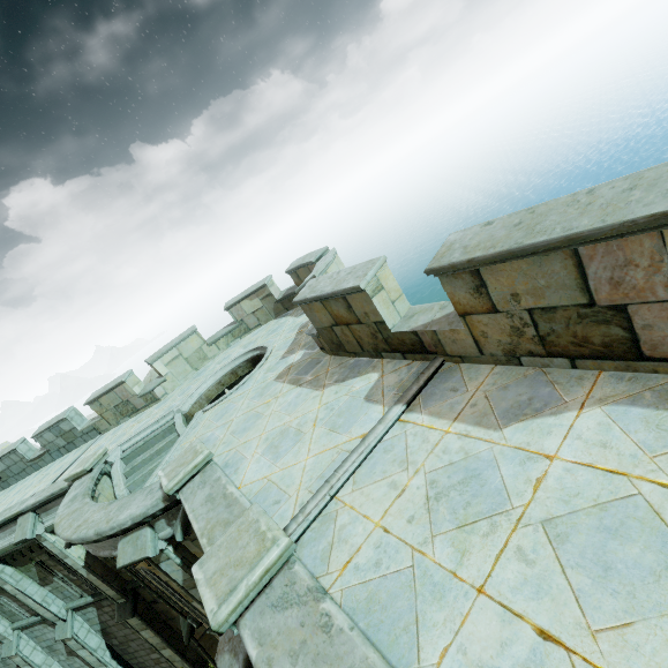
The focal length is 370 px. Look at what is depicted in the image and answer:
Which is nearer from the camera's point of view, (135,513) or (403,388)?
(403,388)

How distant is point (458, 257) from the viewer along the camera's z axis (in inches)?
152

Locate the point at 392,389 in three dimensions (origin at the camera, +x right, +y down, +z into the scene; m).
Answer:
(0.86, 0.82, 5.36)

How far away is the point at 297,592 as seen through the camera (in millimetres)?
3137

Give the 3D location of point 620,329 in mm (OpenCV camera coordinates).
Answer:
(2444, -35, 3101)

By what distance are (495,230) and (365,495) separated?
10.0 ft

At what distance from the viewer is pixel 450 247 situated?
164 inches

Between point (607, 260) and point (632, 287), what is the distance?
0.96 ft

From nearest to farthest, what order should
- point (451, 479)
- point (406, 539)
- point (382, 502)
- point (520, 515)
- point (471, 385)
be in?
point (520, 515)
point (406, 539)
point (451, 479)
point (382, 502)
point (471, 385)

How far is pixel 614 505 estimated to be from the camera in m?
2.45

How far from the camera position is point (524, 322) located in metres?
3.76

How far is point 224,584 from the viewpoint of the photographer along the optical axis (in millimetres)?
3380

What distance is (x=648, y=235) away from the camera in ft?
8.37

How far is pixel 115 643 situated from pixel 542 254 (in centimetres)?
2056

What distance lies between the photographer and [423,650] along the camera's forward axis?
7.80ft

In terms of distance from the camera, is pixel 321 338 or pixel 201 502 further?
pixel 321 338

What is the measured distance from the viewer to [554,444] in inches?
122

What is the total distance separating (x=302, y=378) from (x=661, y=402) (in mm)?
5875

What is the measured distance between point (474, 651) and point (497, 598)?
1.14 feet

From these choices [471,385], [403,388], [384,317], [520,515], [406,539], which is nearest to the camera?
[520,515]

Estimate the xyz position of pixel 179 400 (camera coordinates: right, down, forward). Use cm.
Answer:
(-521, 228, 1252)

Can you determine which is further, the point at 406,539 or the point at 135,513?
the point at 135,513

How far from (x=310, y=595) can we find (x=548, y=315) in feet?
10.8
